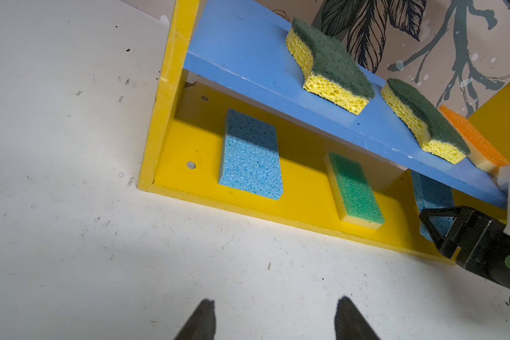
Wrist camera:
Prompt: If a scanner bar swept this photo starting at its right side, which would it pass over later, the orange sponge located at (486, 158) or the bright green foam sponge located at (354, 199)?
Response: The bright green foam sponge

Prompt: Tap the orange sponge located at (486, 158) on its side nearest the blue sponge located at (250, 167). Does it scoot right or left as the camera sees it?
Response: Right

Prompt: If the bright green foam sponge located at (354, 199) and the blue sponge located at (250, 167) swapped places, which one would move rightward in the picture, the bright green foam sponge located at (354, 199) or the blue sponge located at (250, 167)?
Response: The blue sponge

